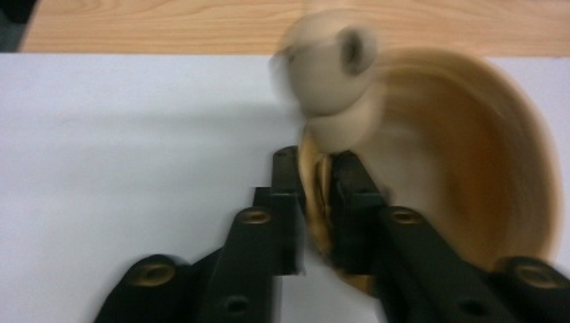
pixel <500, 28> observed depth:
275 mm
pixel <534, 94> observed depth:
213 mm
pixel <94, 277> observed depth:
134 mm
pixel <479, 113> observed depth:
123 mm
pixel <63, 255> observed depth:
137 mm
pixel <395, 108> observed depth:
153 mm
